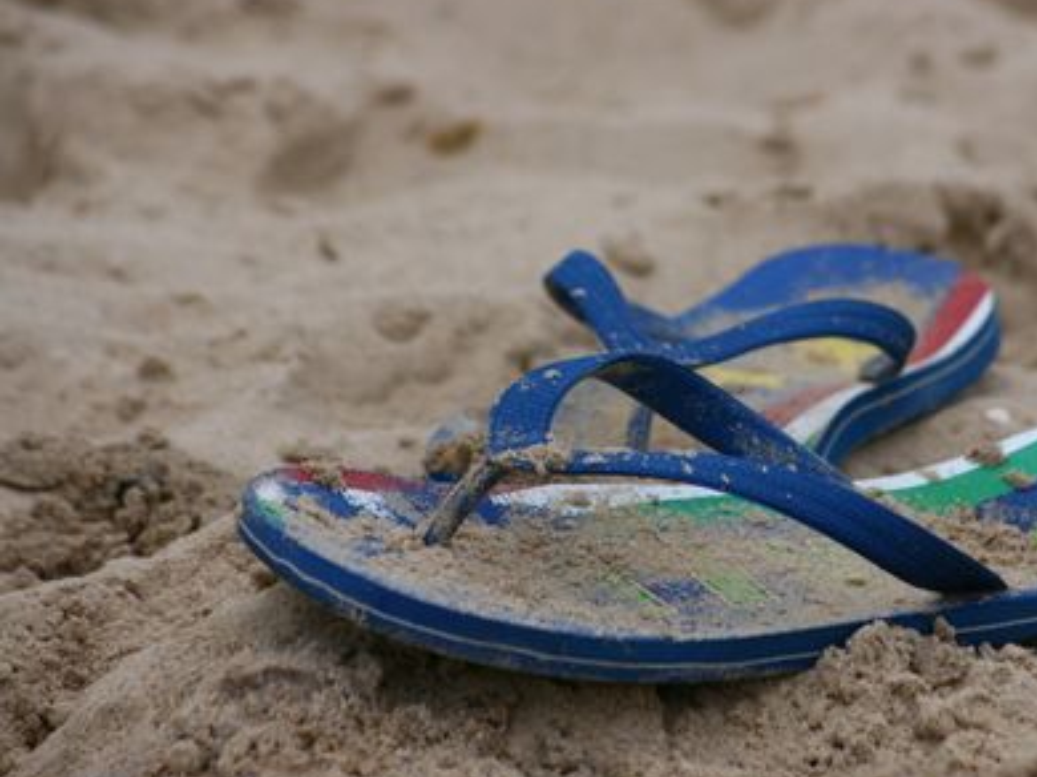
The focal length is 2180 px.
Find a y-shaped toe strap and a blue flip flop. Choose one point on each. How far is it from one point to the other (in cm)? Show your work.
Y-shaped toe strap: pixel (719, 469), depth ≈ 55.4 cm
Blue flip flop: pixel (735, 536), depth ≈ 61.0 cm
Offset in the image plane ≈ 2.1 cm
Depth offset = 61.0 − 55.4 = 5.6 cm
Distance = √(offset in the image plane² + depth offset²) = √(2.1² + 5.6²) = 6.0 cm
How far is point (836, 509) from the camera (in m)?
0.56
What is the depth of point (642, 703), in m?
0.55
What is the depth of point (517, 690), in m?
0.55
